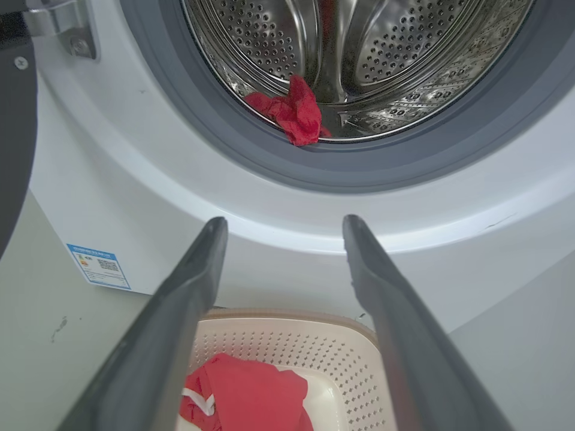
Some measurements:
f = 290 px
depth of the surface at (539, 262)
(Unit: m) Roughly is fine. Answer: 0.33 metres from the camera.
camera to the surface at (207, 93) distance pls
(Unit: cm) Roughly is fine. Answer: Estimated at 27 centimetres.
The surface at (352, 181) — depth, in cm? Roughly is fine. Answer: Around 30 centimetres.
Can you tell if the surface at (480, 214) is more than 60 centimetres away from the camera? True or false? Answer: False.
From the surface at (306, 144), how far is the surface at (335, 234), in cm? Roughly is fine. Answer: About 11 centimetres, straight-line.
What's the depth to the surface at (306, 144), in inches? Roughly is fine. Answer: That's 13 inches.
